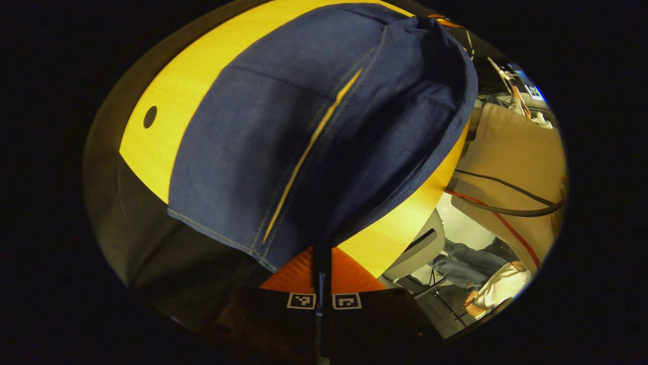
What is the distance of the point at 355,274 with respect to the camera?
9.0 cm

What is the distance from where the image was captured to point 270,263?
8.02 inches

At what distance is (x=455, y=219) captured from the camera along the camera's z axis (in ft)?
4.426

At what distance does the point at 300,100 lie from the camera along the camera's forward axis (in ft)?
0.530

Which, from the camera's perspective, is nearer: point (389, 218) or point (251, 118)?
point (251, 118)

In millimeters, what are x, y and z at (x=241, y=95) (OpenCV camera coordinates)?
(-96, -115, 147)

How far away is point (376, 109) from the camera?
16.6 centimetres

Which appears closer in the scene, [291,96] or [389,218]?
[291,96]

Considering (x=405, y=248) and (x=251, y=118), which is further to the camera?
(x=405, y=248)

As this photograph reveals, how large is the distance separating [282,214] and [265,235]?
45 mm

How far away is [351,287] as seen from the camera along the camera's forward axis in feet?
0.248

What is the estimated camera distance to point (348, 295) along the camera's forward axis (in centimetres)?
6.2

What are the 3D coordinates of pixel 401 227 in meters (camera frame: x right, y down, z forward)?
(0.130, 0.085, 0.242)

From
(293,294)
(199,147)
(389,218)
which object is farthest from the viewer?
(389,218)

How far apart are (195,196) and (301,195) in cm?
14.9

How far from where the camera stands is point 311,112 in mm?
168

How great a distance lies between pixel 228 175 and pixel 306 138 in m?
0.106

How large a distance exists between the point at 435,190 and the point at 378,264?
187 millimetres

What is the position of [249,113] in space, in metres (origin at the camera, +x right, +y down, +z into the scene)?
(-0.085, -0.089, 0.156)

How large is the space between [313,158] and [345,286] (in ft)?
0.488

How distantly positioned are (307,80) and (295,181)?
0.139 m

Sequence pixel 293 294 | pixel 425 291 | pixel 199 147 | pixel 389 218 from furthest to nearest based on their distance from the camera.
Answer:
pixel 425 291, pixel 389 218, pixel 199 147, pixel 293 294

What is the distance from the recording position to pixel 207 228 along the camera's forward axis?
0.186 metres
